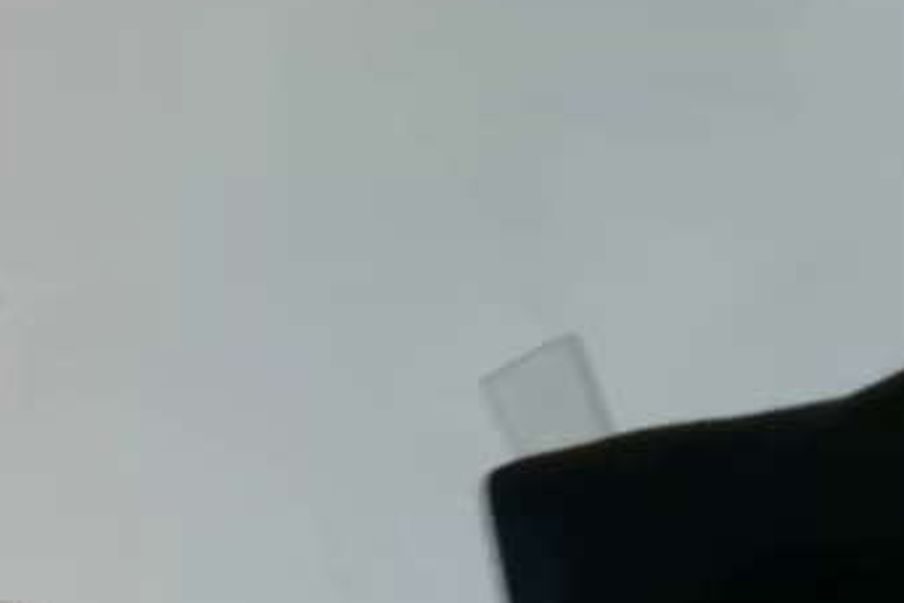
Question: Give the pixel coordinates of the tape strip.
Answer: (x=545, y=387)

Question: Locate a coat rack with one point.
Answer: No coat rack in view, so I can't say.

